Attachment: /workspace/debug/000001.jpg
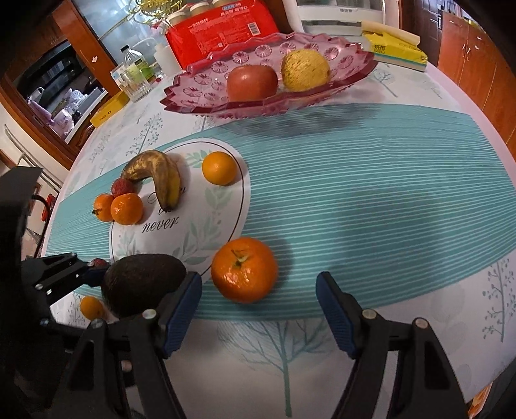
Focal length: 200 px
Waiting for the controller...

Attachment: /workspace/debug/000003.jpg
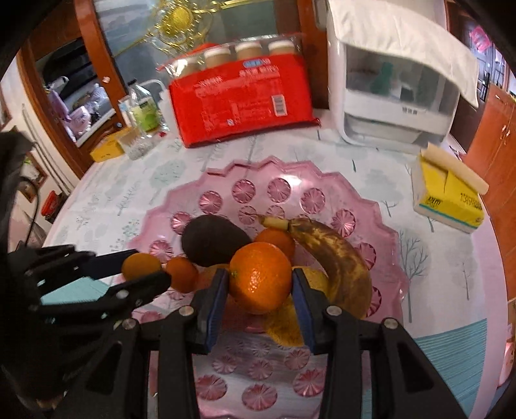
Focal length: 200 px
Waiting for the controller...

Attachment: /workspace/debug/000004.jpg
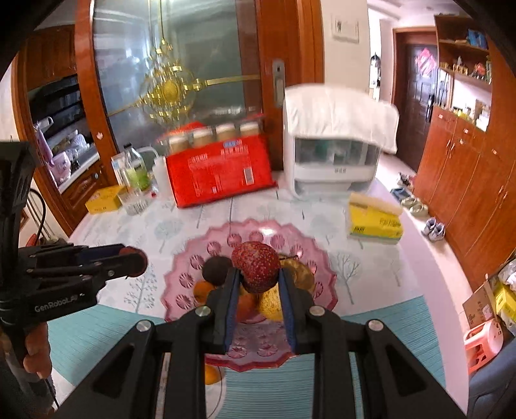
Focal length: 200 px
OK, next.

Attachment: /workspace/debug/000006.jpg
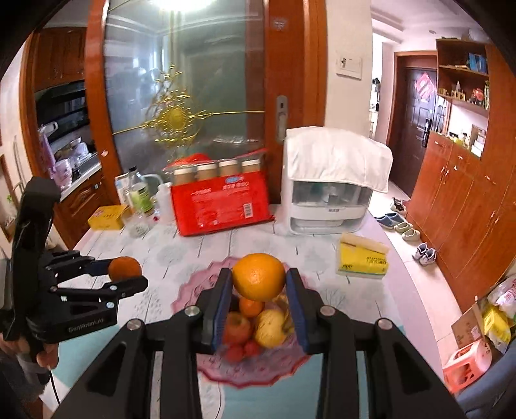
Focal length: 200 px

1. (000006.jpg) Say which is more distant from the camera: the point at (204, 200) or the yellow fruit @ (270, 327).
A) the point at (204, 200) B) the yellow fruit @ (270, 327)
A
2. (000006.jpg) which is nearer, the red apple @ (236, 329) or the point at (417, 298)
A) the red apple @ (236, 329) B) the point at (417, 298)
A
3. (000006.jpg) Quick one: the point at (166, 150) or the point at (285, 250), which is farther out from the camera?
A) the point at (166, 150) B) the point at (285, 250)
A
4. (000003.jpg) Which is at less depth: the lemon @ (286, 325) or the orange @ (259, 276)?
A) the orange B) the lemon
A
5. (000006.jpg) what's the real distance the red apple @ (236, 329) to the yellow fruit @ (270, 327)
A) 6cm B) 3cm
A
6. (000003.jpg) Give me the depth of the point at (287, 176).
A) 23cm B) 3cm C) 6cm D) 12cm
A
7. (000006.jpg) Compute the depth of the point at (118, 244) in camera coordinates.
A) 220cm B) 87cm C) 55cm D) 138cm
C
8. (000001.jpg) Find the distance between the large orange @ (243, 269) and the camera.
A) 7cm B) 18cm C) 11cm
C
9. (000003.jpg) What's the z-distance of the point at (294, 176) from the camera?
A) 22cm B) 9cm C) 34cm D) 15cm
A
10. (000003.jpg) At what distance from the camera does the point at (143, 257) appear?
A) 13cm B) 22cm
A
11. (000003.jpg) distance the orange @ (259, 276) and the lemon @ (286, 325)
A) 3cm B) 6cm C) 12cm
B
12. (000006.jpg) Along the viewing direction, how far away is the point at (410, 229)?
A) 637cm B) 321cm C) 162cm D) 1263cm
C
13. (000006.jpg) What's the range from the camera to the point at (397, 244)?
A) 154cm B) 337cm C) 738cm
A
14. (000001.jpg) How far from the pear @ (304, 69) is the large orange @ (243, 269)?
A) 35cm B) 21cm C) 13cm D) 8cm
B
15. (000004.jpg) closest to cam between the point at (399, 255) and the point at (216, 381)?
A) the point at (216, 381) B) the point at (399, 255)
A
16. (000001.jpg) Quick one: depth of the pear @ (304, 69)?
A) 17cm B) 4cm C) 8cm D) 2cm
A
